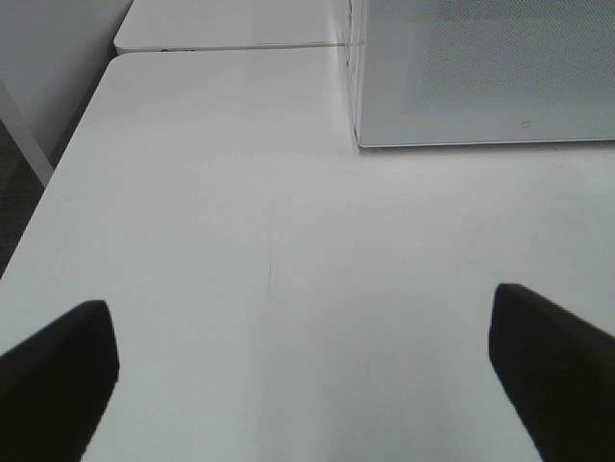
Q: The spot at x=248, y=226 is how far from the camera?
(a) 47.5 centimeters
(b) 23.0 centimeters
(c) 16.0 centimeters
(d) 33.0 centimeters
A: (a)
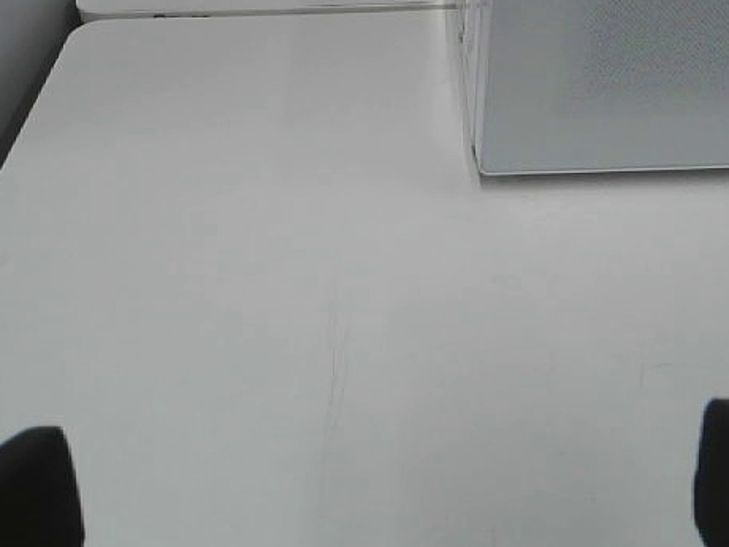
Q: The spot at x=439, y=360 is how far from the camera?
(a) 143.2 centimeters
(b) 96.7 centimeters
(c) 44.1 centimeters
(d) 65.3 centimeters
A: (c)
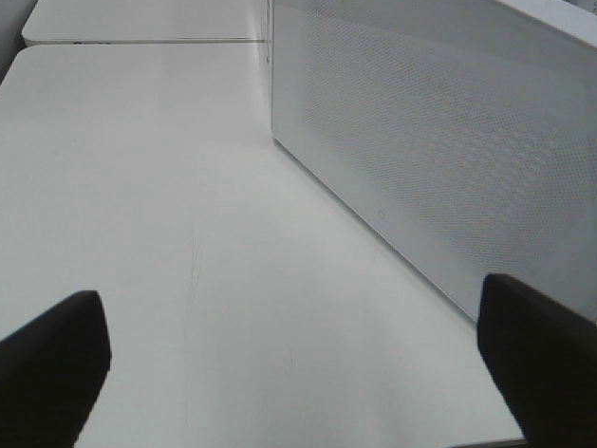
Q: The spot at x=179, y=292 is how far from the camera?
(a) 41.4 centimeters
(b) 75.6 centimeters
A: (a)
